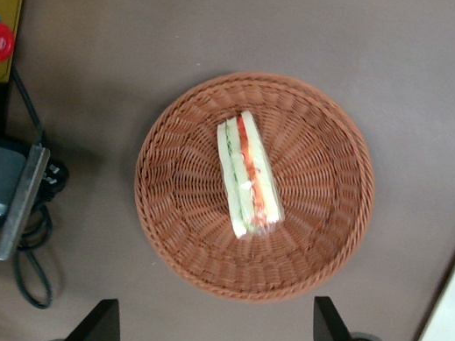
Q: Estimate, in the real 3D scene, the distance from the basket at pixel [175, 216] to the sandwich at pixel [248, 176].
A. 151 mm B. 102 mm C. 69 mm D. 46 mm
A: A
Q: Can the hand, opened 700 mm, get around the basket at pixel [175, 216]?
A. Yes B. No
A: A
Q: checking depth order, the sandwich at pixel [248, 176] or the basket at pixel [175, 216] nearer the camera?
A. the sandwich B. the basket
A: A
